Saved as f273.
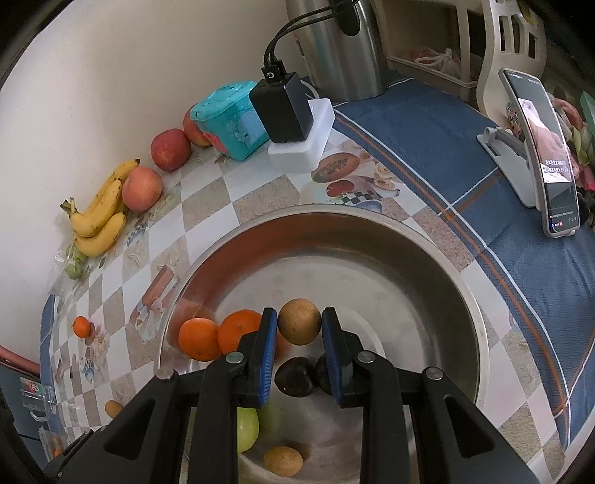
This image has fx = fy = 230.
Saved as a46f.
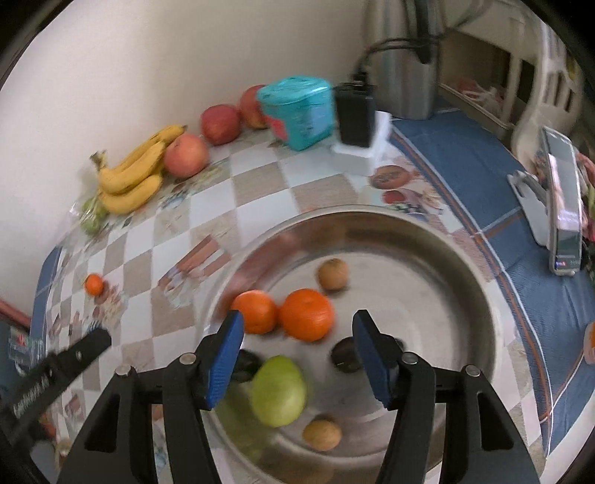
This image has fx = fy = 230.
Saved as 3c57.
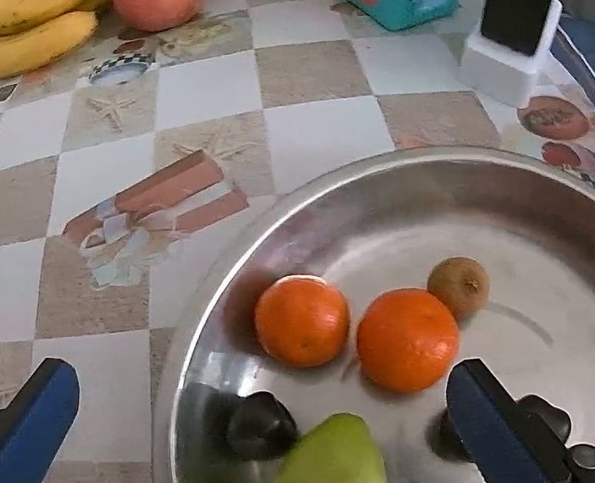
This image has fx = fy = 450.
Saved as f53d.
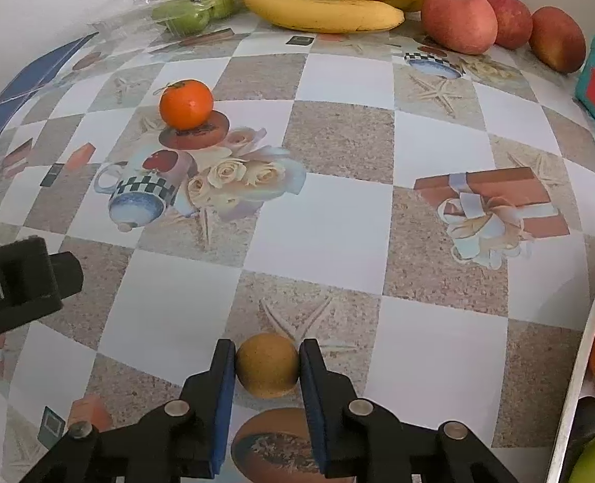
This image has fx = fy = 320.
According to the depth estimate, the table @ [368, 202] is sixteen centimetres from the camera.
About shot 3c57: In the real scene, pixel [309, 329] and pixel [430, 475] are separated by eight centimetres, point to point.
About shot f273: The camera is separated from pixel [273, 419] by fourteen centimetres.
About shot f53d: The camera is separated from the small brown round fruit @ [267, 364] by eleven centimetres.
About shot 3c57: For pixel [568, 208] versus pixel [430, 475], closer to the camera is pixel [430, 475].
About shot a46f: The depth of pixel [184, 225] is twenty-seven centimetres.
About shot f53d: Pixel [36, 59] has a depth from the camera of forty-two centimetres.
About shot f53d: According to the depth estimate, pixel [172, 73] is twenty-four centimetres from the camera.
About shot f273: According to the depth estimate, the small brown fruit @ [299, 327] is twelve centimetres from the camera.
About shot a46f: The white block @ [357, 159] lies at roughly twenty-three centimetres from the camera.
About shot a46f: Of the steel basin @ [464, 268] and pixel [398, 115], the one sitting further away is pixel [398, 115].
